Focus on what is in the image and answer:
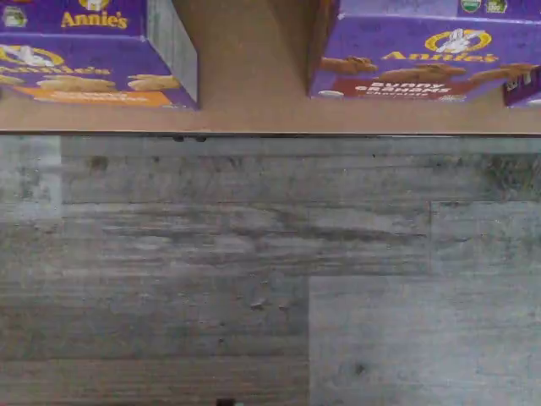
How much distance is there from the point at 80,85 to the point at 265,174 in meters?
0.217

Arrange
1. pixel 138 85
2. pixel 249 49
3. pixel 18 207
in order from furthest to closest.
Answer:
pixel 18 207
pixel 249 49
pixel 138 85

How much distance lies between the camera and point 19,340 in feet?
1.692

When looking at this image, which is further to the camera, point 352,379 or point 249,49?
point 352,379

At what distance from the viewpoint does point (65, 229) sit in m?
0.514

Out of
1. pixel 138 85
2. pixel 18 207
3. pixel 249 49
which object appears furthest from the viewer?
pixel 18 207

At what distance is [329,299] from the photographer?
52.2cm

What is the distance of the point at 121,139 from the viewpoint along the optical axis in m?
0.514

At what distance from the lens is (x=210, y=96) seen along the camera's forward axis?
445 millimetres

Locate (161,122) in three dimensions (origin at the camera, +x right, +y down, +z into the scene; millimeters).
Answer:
(-102, -79, 446)

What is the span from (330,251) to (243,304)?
0.104m

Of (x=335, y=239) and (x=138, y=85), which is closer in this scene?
(x=138, y=85)

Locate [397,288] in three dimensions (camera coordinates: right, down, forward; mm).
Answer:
(123, 78, 523)

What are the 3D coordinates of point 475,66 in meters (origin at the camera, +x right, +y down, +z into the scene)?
(0.124, -0.092, 0.323)

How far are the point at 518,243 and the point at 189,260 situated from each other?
13.25 inches

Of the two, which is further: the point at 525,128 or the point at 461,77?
the point at 525,128

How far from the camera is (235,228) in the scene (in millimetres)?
519

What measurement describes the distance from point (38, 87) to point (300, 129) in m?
0.209

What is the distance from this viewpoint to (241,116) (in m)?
0.447

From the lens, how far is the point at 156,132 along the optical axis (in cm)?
45.4

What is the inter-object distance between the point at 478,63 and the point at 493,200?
9.47 inches

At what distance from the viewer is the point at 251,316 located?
520 mm

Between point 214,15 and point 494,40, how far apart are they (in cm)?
25.2
